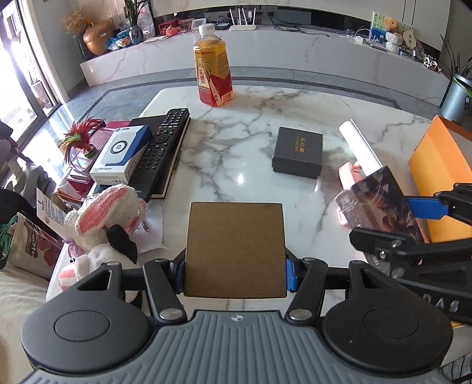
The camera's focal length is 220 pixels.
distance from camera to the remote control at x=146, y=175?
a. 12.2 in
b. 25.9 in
a.
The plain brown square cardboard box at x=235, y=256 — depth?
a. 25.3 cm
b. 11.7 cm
b.
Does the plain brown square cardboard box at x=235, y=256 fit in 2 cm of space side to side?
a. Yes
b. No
b.
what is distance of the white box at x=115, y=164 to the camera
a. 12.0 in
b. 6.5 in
a.
